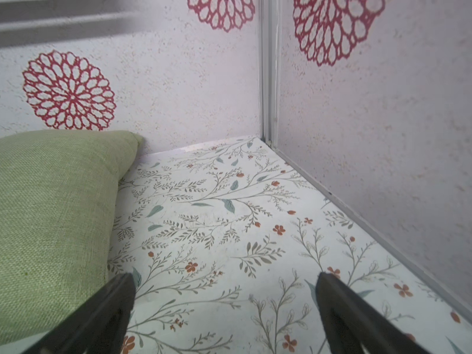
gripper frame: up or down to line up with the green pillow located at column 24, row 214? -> down
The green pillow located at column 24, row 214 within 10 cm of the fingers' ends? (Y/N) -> N
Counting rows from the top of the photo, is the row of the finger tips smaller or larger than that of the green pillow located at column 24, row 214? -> larger
